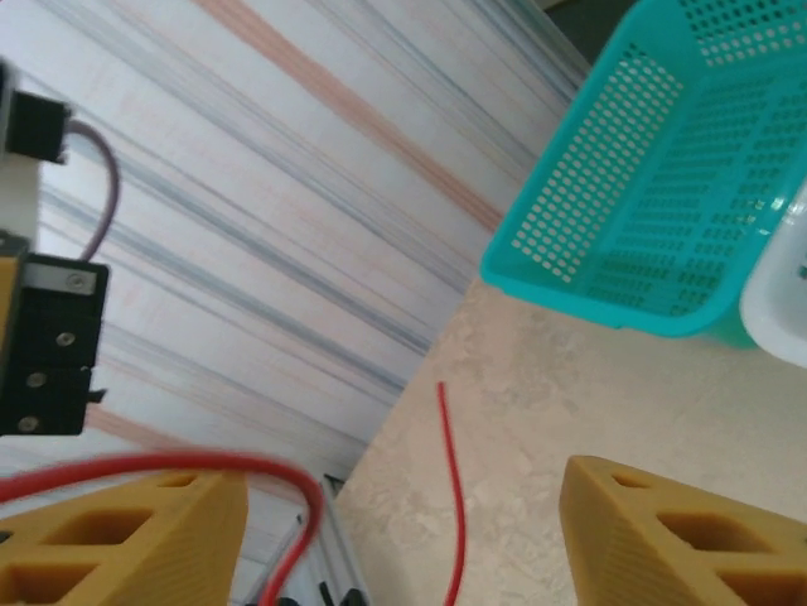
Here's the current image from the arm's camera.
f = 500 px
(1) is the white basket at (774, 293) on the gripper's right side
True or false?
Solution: True
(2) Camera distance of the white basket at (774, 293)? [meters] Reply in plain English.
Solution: Its depth is about 0.263 m.
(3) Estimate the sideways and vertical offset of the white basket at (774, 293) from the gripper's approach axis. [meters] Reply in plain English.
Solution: Go 0.197 m right and 0.043 m down.
